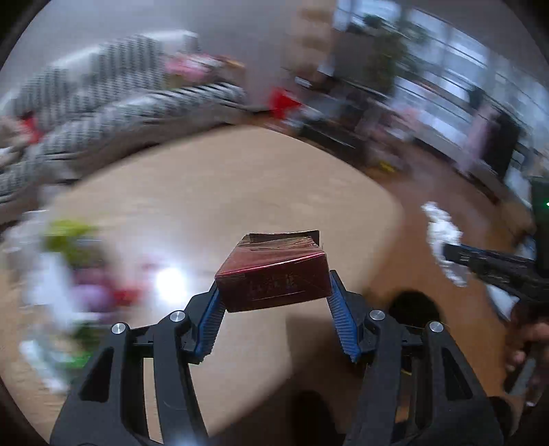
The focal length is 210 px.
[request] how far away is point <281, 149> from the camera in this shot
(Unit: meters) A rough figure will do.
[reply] Depth: 0.51m.
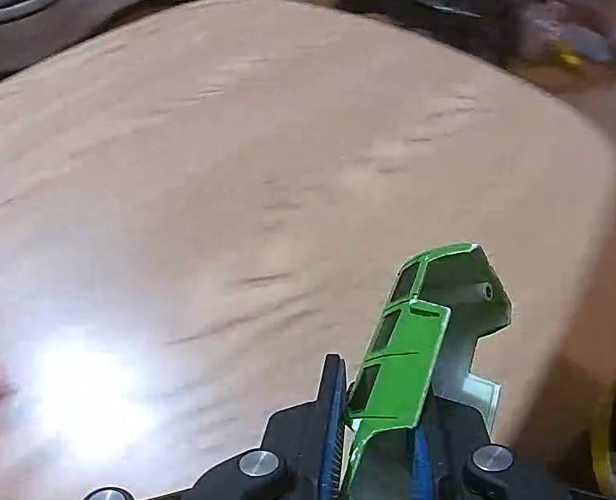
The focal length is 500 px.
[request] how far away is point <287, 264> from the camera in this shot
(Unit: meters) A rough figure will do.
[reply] Depth: 0.26m.
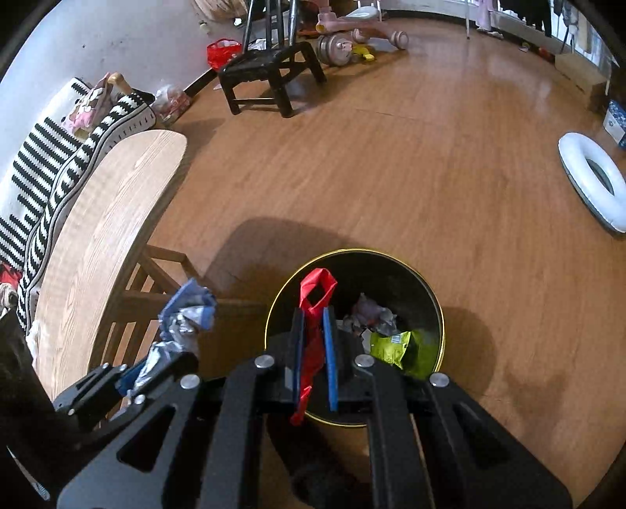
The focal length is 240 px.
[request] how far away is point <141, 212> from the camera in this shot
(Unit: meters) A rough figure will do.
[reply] Depth: 0.22m.
